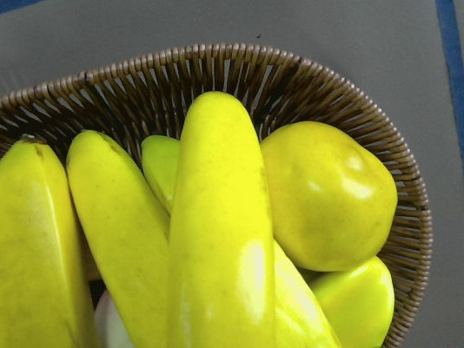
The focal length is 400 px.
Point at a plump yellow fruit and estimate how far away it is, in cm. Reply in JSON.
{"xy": [333, 192], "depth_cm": 17.8}
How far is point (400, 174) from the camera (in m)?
0.215
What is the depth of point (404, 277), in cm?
23.0
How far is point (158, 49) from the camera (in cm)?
24.2
